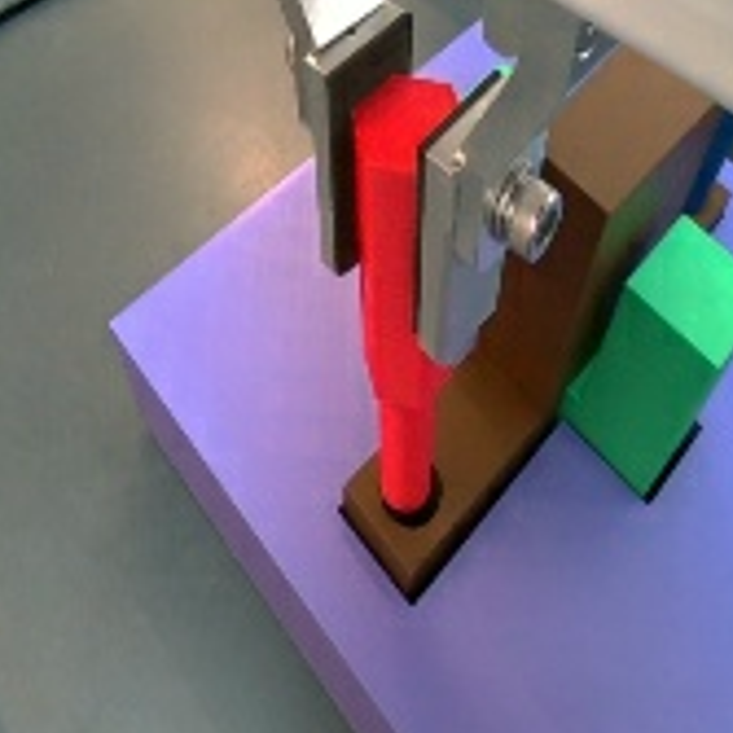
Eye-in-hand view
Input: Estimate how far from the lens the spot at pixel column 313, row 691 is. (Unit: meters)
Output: 0.243 m.
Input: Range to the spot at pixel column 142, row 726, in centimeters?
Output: 23.6 cm.
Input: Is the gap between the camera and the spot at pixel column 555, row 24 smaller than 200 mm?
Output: Yes.
